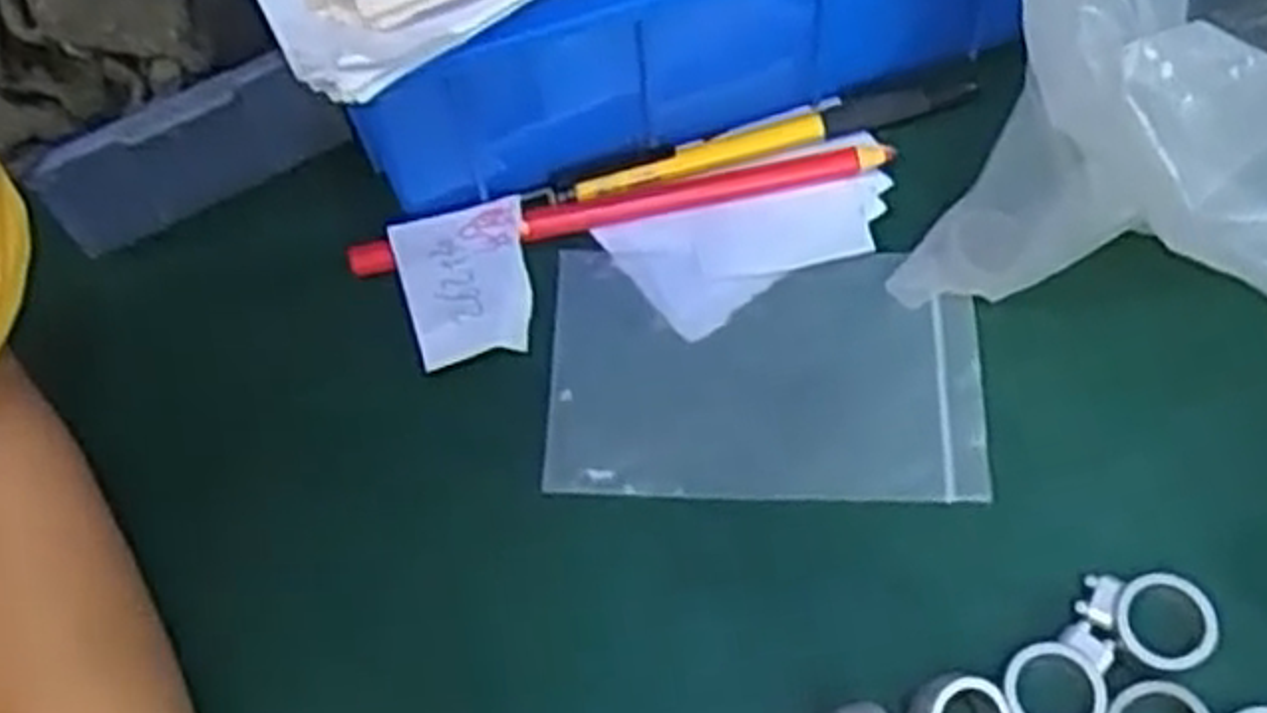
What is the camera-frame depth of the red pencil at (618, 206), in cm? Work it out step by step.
Edges: (348, 264), (890, 152)
Actual size parallel to the image plane ≈ 17.3 cm
Size in pixels = √((890 - 348)² + (264 - 152)²) = 553 px
Focal length ≈ 1340 px
Depth = focal length × actual size / size in pixels = 1340 × 17.3 / 553 = 41.9 cm
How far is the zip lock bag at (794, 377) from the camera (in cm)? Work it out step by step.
Edges: (550, 374), (982, 380)
Actual size parallel to the image plane ≈ 12.6 cm
Size in pixels = √((982 - 550)² + (380 - 374)²) = 432 px
Depth = focal length × actual size / size in pixels = 1340 × 12.6 / 432 = 39.1 cm
